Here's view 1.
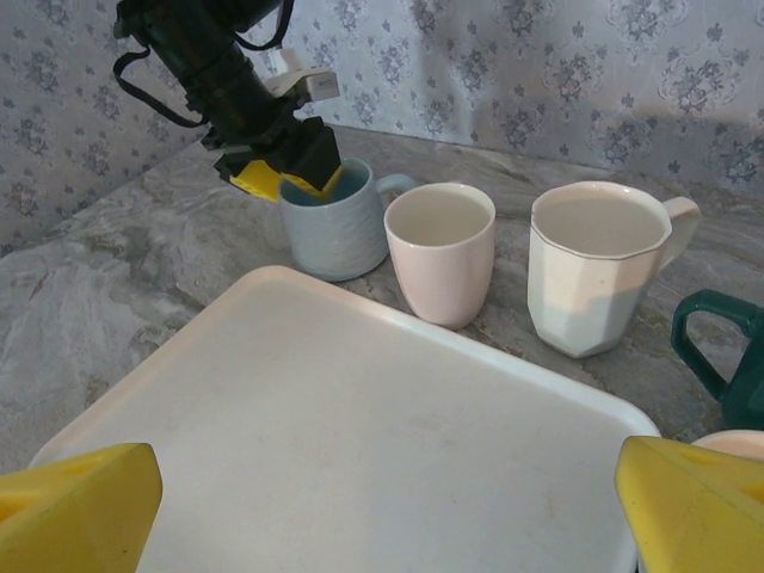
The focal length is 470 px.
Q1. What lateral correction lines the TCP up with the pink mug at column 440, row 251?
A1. Measured sideways from the fingers, the position of the pink mug at column 440, row 251 is 3.8 centimeters to the right.

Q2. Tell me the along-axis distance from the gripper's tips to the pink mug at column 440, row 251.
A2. Counting only the direction the gripper points, the pink mug at column 440, row 251 is ahead of the jaw tips by 22.6 centimeters.

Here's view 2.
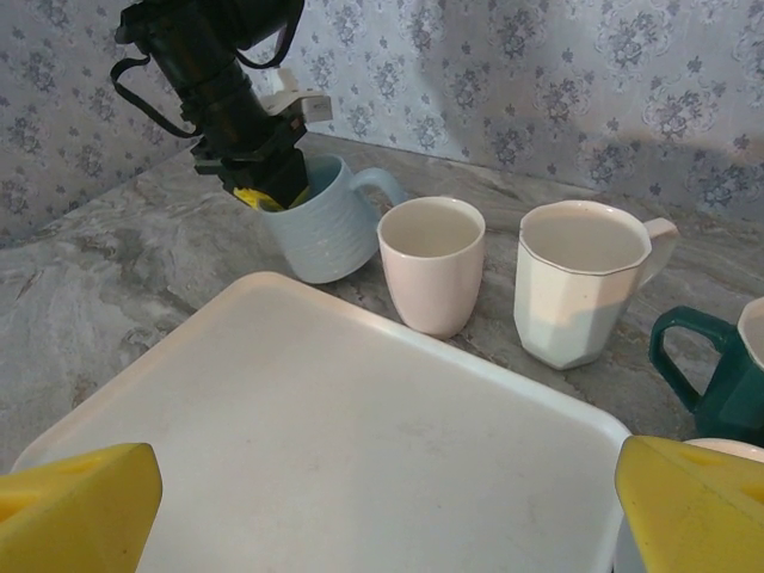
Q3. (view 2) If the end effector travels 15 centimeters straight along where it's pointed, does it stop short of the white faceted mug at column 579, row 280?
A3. Yep.

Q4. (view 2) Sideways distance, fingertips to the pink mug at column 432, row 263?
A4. Laterally, the pink mug at column 432, row 263 lies away from the gripper tips by 3.4 centimeters to the right.

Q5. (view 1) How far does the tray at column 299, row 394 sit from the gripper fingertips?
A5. Measured at the fingertips, my distance to the tray at column 299, row 394 is 28.5 centimeters.

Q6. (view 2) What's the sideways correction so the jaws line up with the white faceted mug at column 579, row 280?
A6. Centering the tool tip on the white faceted mug at column 579, row 280 calls for a sideways translation of 12.1 centimeters to the right.

